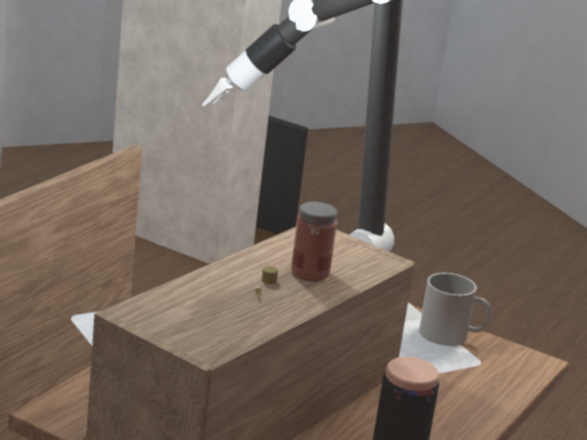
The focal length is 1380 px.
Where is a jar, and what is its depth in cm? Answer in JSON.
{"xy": [314, 241], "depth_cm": 214.4}
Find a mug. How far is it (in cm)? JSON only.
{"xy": [450, 309], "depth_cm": 245.4}
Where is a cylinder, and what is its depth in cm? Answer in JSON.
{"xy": [270, 275], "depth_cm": 214.5}
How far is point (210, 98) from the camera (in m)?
2.628
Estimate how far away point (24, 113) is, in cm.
531.4
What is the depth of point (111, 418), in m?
2.037
